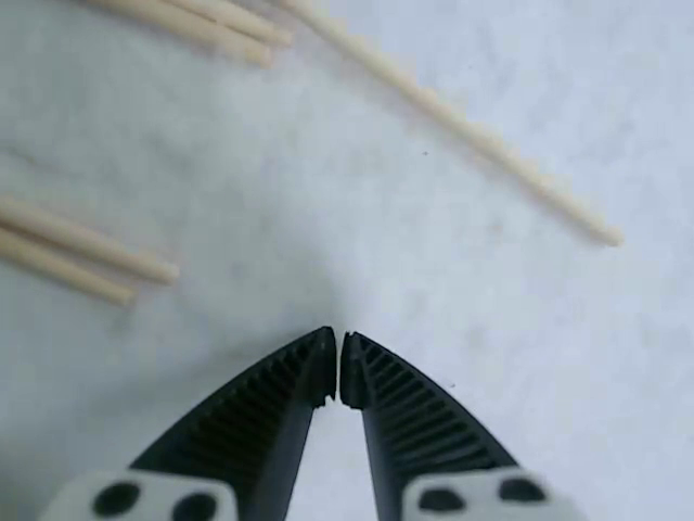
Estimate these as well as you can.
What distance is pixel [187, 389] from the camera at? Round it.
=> I'd estimate 13cm.
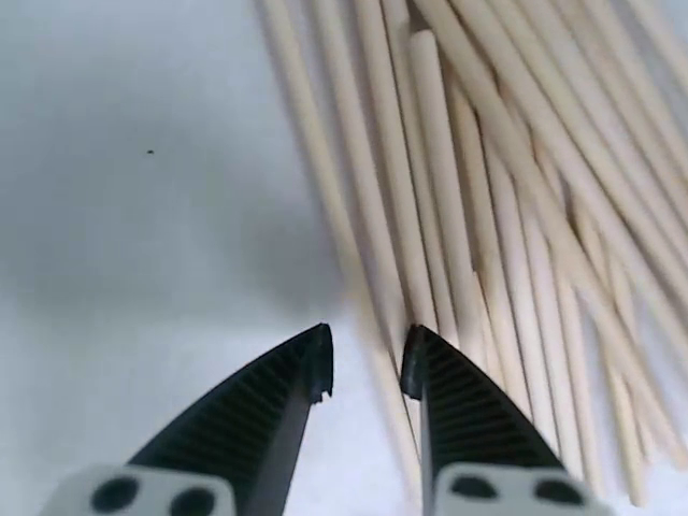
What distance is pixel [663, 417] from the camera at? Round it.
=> I'd estimate 15cm.
